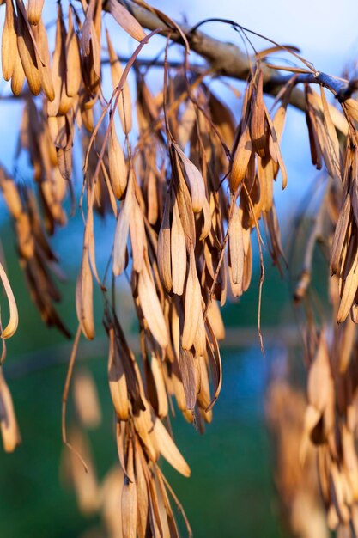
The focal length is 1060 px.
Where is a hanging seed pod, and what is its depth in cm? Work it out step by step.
Pixel: (117, 164)
Endpoints: (112, 122), (120, 198)
Size in the image = sqrt((120 - 112)**2 + (198 - 122)**2) = 76 px
Actual size ~ 2.9 cm
Depth = focal length * actual size / size in the image = 1060 * 2.9 / 76 = 40.4 cm
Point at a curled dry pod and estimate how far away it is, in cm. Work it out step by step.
Pixel: (191, 304)
Endpoints: (189, 349), (193, 250)
Size in the image = sqrt((193 - 189)**2 + (349 - 250)**2) = 99 px
Actual size ~ 3.6 cm
Depth = focal length * actual size / size in the image = 1060 * 3.6 / 99 = 38.5 cm
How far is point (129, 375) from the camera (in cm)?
42.7
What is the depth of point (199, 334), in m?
0.383
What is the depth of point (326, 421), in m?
0.536
